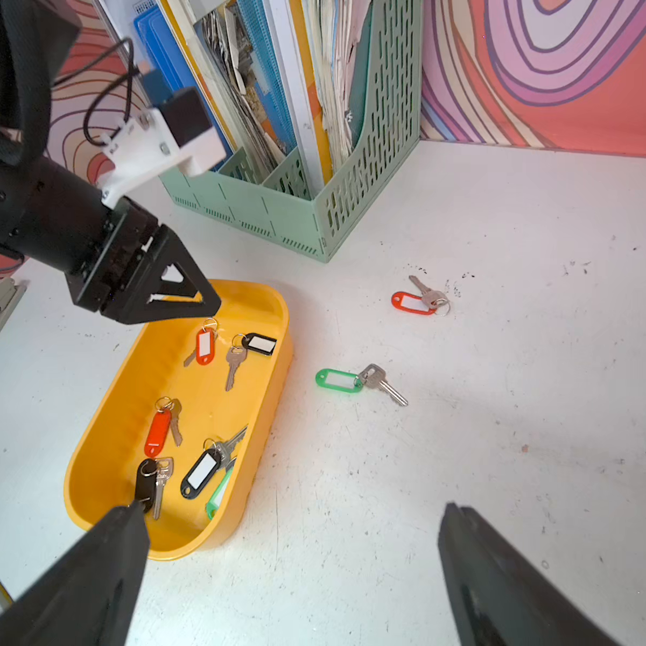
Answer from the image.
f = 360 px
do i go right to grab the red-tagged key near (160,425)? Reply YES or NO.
NO
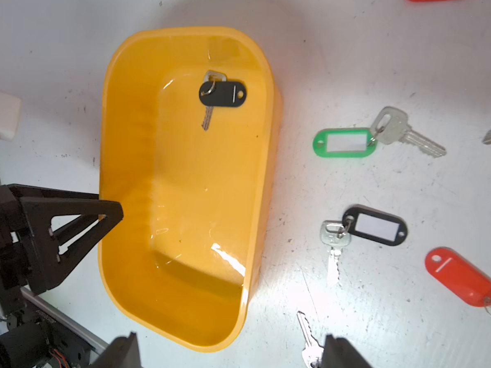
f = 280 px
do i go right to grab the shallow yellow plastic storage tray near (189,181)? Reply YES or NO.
NO
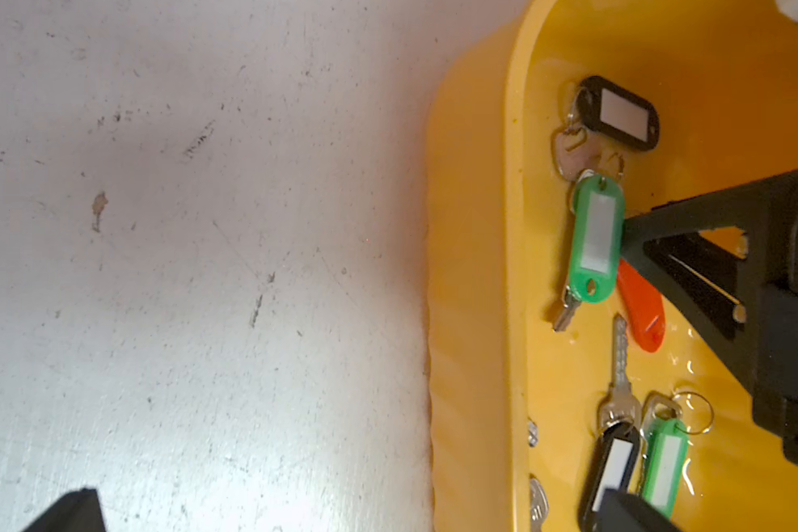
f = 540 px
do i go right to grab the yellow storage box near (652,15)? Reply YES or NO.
YES
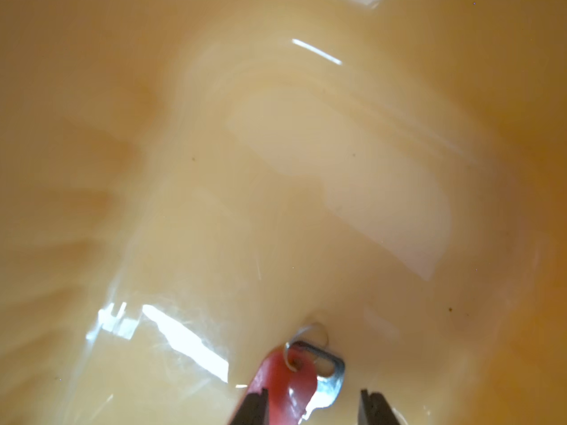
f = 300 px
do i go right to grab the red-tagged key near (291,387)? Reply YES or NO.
NO
